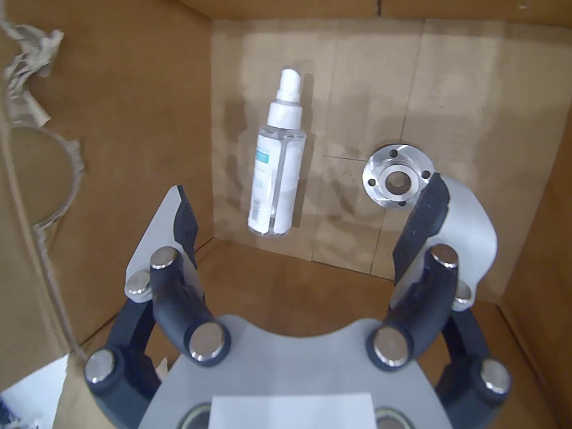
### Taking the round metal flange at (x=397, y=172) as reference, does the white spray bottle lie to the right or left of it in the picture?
Left.

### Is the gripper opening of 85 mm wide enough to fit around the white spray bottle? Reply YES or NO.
YES.

